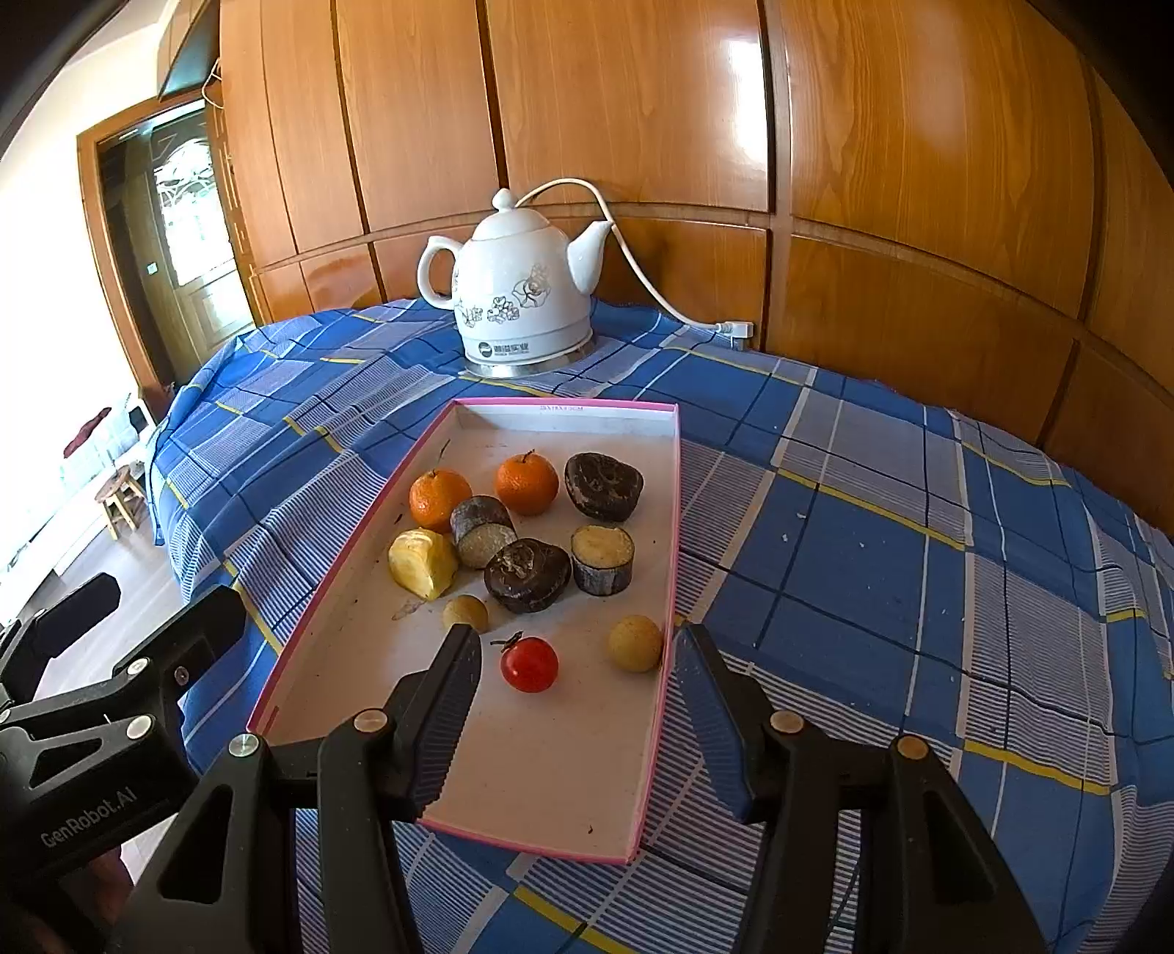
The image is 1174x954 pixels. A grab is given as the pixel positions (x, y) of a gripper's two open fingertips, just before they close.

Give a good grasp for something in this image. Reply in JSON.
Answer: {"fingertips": [[486, 690], [581, 662]]}

